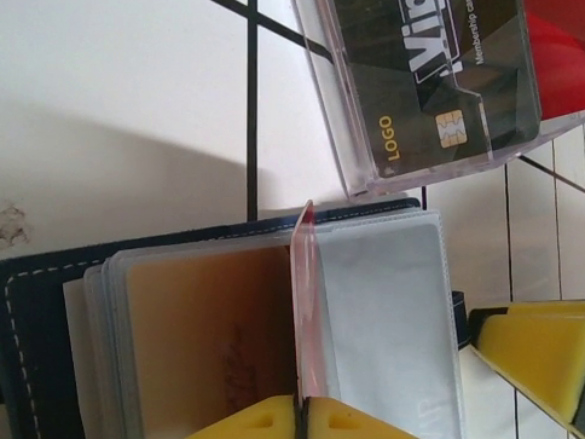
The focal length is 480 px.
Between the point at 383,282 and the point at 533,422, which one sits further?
the point at 533,422

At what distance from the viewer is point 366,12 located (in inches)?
6.20

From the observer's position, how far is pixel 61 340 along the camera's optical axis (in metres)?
0.093

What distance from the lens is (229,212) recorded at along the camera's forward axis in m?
0.131

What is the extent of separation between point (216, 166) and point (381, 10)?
7.6 centimetres

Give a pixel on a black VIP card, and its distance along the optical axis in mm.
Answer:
(441, 65), 155 mm

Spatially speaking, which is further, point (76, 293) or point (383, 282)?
point (383, 282)

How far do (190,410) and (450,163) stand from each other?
0.372 ft

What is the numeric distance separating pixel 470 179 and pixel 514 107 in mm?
96

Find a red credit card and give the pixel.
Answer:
(307, 306)

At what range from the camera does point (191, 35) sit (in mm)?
128

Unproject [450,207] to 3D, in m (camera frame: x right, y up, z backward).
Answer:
(0.075, 0.006, -0.228)

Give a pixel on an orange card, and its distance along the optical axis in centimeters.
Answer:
(207, 329), 10.9 centimeters

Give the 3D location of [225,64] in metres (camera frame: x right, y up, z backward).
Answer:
(-0.019, 0.043, -0.136)

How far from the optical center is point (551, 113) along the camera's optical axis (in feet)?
0.594

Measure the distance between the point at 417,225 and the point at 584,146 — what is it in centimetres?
35.8

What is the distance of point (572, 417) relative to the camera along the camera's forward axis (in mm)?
149

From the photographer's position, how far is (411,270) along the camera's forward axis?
6.34 inches

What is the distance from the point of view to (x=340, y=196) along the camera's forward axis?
0.549 feet

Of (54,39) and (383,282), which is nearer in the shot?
(54,39)
